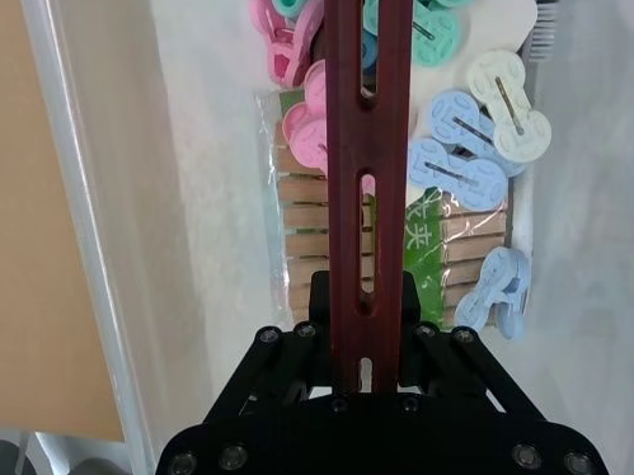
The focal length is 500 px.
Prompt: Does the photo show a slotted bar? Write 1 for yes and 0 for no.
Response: 1

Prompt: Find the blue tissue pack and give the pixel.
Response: I can't spot any blue tissue pack.

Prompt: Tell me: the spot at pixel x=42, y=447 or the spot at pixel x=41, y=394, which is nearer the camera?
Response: The spot at pixel x=41, y=394.

